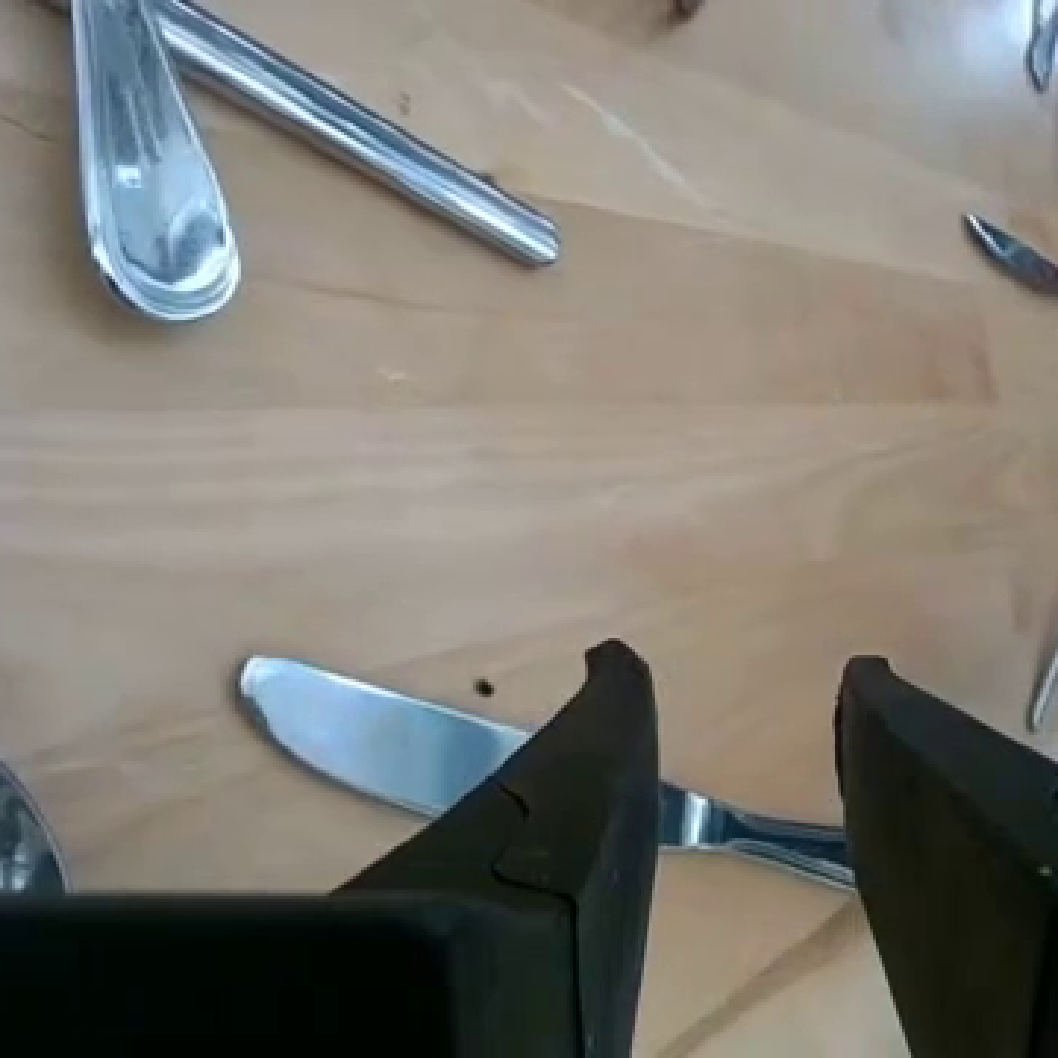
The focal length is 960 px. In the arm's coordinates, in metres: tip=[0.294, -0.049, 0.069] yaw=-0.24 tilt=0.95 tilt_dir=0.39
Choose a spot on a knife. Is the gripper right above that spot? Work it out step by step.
Knife: at (398, 747)
Going straight down, the gripper lands at: (344, 699)
Offset right in the image ~ 0.011 m
Offset up in the image ~ -0.009 m
Image right, in the arm's axes = (cos(yaw), sin(yaw)) = (cos(-0.24), sin(-0.24)) = (0.971, -0.238)
Image up, in the arm's axes = (-sin(yaw), cos(yaw)) = (0.238, 0.971)
Move = offset right * image right + offset up * image up = 0.011 * (0.971, -0.238) + (-0.009) * (0.238, 0.971) = (0.009, -0.011) m
Goal = tip + move = (0.294, -0.049) + (0.009, -0.011) = (0.303, -0.060) m
Length of the move = sqrt(0.009**2 + (-0.011)**2) = 0.014 m
Lined up (within 0.02 m)? 0.014 < 0.02, so yes
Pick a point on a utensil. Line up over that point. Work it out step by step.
Utensil: at (163, 245)
Going straight down, the gripper lands at: (344, 699)
Offset right in the image ~ -0.036 m
Offset up in the image ~ 0.071 m
Image right, in the arm's axes = (cos(yaw), sin(yaw)) = (cos(-0.24), sin(-0.24)) = (0.971, -0.238)
Image up, in the arm's axes = (-sin(yaw), cos(yaw)) = (0.238, 0.971)
Move = offset right * image right + offset up * image up = -0.036 * (0.971, -0.238) + 0.071 * (0.238, 0.971) = (-0.018, 0.078) m
Goal = tip + move = (0.294, -0.049) + (-0.018, 0.078) = (0.276, 0.029) m
Length of the move = sqrt((-0.018)**2 + 0.078**2) = 0.080 m
Already lined up (within 0.02 m)? 0.080 >= 0.02, so no
